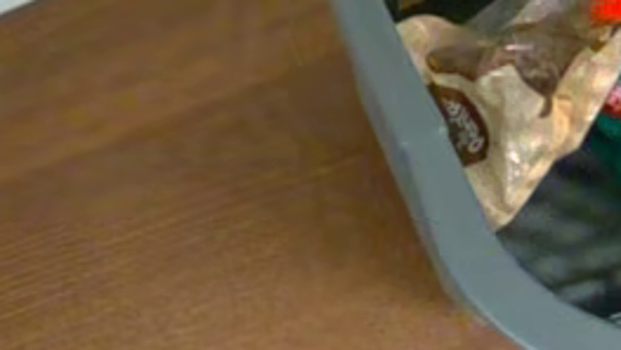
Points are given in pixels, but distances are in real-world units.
Prompt: Can you estimate how far the point at <72, 154> is from the point at <173, 339>? Answer in a sentence.
Response: The point at <173, 339> and the point at <72, 154> sit about 16.5 cm from each other.

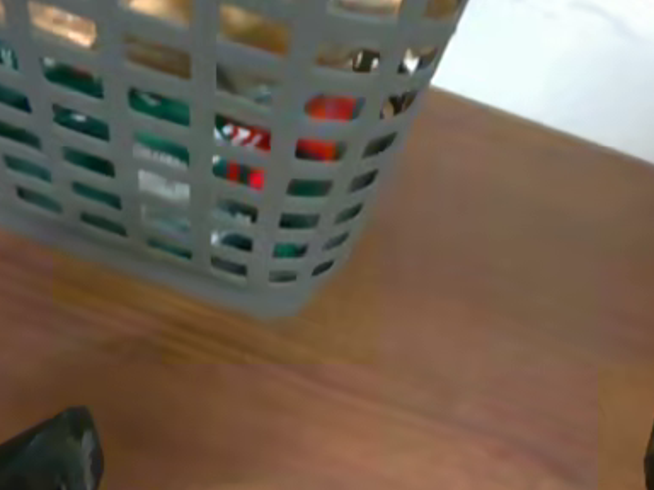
Prompt: Can you estimate how far the point at <353, 125> is from the point at <591, 250>? Answer in a sentence.
Response: The point at <591, 250> and the point at <353, 125> sit about 33.4 cm from each other.

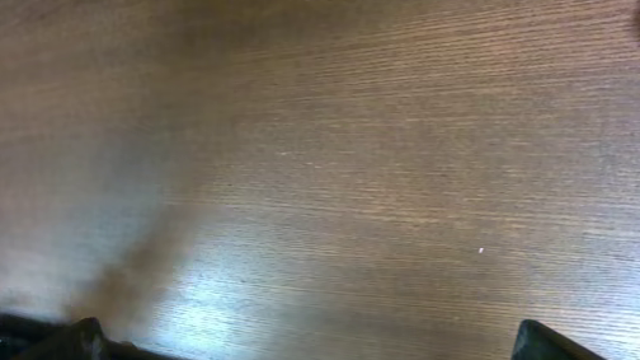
Prompt: Can you estimate how far the point at <213, 243> is from the point at <230, 57>? Answer in a sentence.
Response: The point at <230, 57> and the point at <213, 243> sit about 14.2 cm from each other.

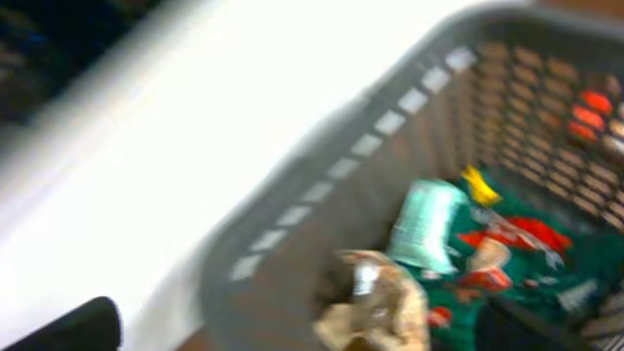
Prompt: Can you estimate how far the point at <457, 98> is from the point at <171, 291>? Answer in a sentence.
Response: The point at <171, 291> and the point at <457, 98> sit about 47.9 cm from each other.

